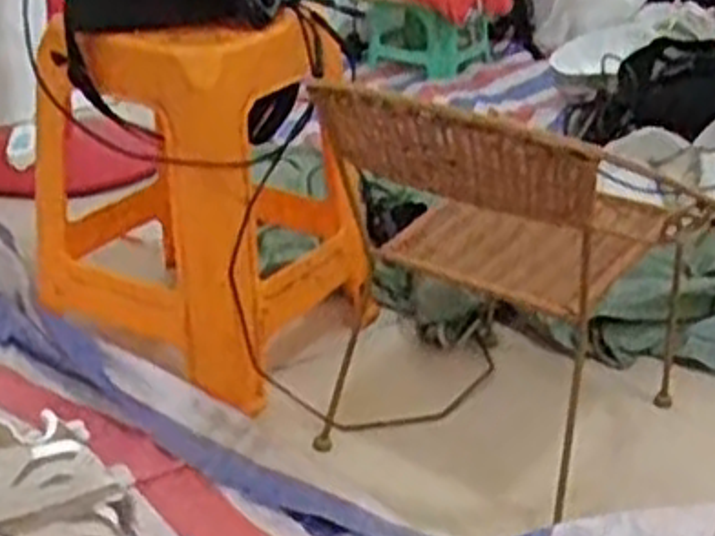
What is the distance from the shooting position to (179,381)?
1429 millimetres

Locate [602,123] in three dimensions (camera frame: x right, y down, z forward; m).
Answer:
(0.426, -0.252, 1.964)

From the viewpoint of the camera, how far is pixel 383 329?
1570mm

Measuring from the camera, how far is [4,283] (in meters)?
1.681

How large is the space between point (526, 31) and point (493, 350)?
50.01 inches

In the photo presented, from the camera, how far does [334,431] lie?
4.628ft

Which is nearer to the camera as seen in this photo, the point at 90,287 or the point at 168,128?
the point at 168,128

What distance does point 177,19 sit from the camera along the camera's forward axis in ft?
4.439

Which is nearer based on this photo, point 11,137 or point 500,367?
point 500,367

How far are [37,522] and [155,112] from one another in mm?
569

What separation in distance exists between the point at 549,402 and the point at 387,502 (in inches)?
12.76

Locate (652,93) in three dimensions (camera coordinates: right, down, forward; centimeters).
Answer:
(49.5, -29.2, 189.7)

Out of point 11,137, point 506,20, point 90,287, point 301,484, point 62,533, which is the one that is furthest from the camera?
point 506,20

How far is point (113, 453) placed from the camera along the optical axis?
138.1 centimetres

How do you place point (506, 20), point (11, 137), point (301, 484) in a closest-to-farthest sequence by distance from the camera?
point (301, 484) → point (11, 137) → point (506, 20)

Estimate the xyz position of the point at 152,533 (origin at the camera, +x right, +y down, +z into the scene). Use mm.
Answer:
(-229, 296, 1270)

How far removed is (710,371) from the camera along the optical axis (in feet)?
5.128

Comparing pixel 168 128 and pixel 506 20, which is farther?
pixel 506 20

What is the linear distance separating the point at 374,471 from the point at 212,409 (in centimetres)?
21.7

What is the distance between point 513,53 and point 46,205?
139.1 cm

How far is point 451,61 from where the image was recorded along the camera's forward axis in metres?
2.479

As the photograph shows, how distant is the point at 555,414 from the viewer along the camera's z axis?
1.481 metres

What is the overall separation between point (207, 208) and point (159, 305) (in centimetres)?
15.8
